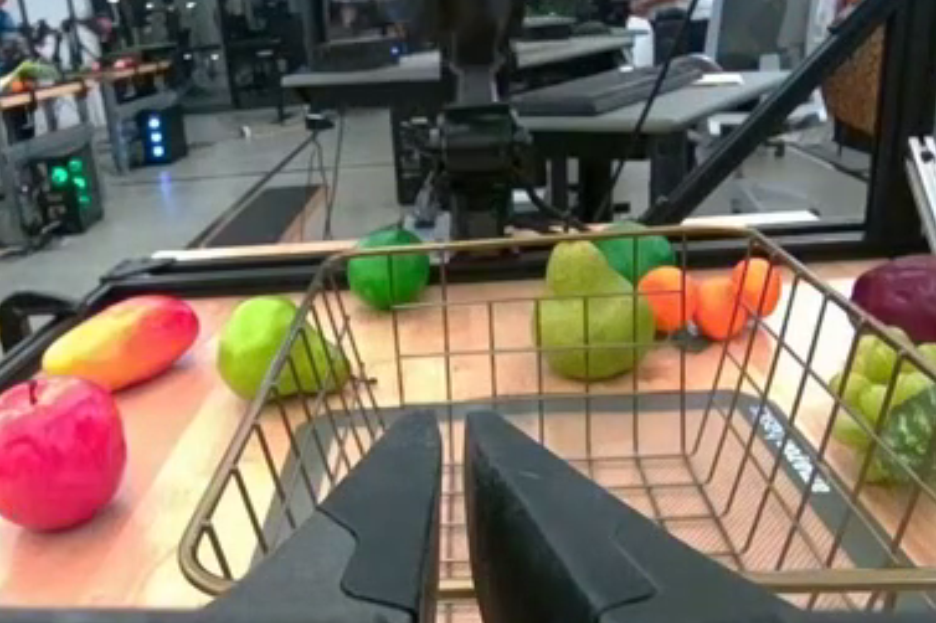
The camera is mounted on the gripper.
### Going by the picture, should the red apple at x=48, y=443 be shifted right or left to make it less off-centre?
right

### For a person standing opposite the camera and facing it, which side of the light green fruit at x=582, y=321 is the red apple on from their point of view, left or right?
right

